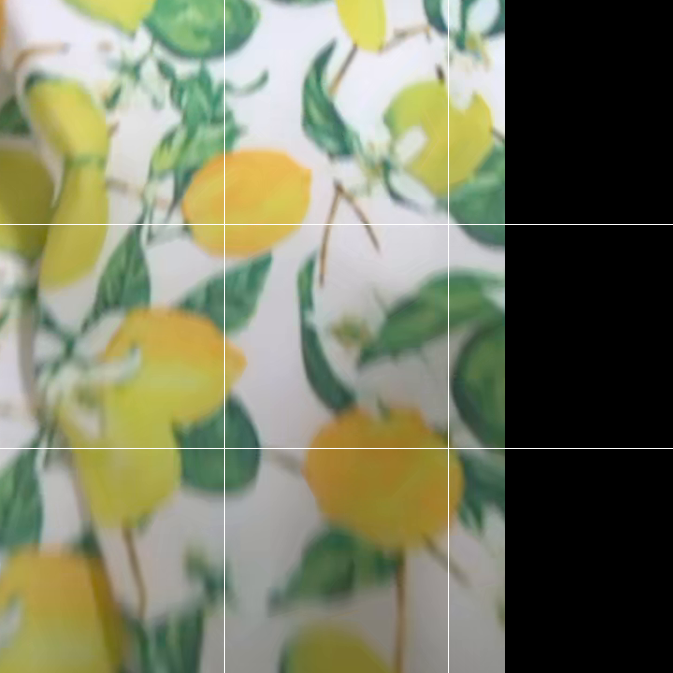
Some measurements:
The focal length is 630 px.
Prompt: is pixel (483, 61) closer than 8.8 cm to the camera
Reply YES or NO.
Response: NO

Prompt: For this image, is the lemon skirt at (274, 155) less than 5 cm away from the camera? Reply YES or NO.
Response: NO

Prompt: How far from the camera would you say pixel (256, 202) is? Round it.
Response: roughly 12 cm

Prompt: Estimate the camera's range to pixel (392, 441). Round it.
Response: roughly 11 cm

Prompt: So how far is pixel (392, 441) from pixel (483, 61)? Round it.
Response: roughly 8 cm

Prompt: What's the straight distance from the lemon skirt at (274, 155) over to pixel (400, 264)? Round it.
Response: roughly 3 cm

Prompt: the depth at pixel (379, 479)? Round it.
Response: roughly 11 cm

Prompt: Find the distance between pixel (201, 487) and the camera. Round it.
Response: roughly 11 cm

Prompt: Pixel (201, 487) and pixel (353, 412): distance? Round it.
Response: roughly 3 cm

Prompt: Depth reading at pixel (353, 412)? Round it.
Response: roughly 11 cm

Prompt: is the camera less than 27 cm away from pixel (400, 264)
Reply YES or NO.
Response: YES

